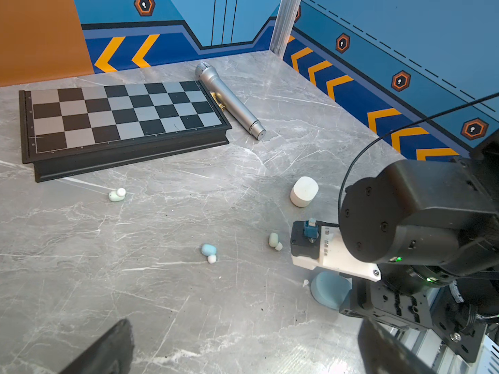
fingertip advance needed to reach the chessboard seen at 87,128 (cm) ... 31.3
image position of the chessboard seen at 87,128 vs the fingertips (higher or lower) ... higher
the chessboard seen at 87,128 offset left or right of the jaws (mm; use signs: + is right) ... -246
